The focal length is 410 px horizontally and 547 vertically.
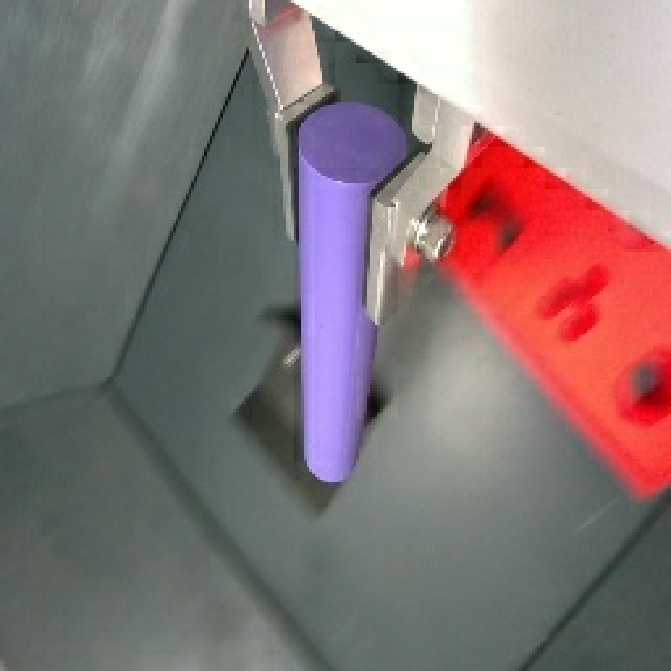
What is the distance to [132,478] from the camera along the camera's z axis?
491 millimetres

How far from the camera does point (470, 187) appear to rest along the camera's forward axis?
1.048ft

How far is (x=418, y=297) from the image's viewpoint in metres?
0.39

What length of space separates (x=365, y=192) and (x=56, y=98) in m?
0.42

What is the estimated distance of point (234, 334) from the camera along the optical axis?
0.46 metres

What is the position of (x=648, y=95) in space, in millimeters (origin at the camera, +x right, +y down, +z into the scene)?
(45, -25, 57)

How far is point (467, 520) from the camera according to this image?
382 mm

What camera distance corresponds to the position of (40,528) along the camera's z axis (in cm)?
45.6

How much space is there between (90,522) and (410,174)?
500 millimetres

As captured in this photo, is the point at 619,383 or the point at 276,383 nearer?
the point at 619,383

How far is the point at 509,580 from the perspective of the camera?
0.37 m

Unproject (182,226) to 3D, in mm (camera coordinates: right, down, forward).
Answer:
(-171, -96, 478)

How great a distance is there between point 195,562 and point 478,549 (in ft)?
1.00

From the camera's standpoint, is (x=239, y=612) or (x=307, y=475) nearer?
(x=307, y=475)

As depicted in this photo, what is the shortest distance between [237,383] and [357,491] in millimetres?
161

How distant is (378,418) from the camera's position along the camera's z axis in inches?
16.03

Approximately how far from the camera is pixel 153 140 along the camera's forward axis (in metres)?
0.44

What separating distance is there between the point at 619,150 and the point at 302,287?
4.16 inches

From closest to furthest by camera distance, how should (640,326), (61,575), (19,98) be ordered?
1. (640,326)
2. (19,98)
3. (61,575)

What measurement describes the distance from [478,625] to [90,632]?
0.39 m

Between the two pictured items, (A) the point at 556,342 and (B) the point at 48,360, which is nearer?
(A) the point at 556,342

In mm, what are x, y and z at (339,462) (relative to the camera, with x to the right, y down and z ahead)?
(6, 50, 213)

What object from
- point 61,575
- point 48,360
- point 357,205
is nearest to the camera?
point 357,205
